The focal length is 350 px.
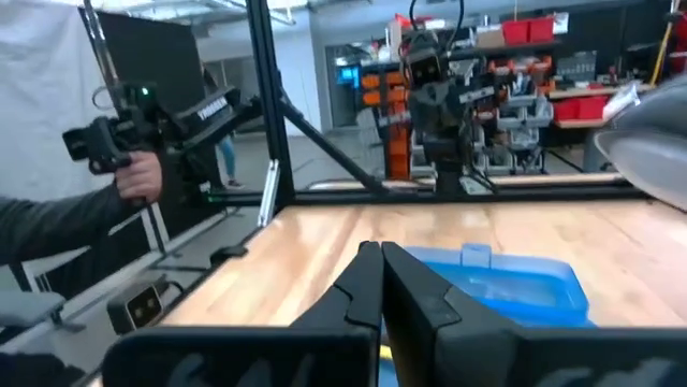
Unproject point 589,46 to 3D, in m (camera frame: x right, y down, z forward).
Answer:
(2.394, -1.433, 3.387)

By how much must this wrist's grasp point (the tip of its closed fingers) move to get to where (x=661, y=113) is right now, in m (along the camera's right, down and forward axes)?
(0.195, -0.070, 0.116)

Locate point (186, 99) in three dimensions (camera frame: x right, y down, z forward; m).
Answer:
(-1.255, -0.748, 2.767)

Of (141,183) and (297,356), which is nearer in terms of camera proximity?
(297,356)

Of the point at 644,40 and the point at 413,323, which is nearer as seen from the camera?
the point at 413,323

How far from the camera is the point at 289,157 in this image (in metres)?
0.777

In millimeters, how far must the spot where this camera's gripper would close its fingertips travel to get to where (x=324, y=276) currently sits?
396

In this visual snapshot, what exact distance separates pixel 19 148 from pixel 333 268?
2066 millimetres

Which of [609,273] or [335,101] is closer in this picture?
[609,273]

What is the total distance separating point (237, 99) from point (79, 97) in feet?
6.480

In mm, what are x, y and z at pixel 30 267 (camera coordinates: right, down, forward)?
(-1631, 380, 1806)

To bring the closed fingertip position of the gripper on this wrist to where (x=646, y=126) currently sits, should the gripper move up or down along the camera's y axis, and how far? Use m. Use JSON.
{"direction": "up", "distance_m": 0.063}

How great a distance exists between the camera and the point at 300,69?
468.9 cm

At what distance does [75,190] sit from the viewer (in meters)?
2.016

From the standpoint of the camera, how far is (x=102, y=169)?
0.535m

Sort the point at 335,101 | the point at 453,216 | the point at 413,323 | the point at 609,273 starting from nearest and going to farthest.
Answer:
the point at 413,323 → the point at 609,273 → the point at 453,216 → the point at 335,101

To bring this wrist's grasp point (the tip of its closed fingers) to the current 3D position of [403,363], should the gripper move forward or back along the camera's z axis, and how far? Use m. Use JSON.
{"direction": "back", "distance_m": 0.030}

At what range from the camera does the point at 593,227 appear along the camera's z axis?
21.48 inches

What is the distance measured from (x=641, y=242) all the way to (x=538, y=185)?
0.787 feet

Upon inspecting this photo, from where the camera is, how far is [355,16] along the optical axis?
4414mm

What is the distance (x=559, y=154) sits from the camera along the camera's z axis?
2233mm

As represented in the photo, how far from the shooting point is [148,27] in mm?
2454

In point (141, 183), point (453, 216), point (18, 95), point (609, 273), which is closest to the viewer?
point (609, 273)

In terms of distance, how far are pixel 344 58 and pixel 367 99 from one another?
6.604 ft

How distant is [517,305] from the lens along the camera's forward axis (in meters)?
0.328

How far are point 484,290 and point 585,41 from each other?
4.017 m

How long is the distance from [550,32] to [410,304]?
2.463 metres
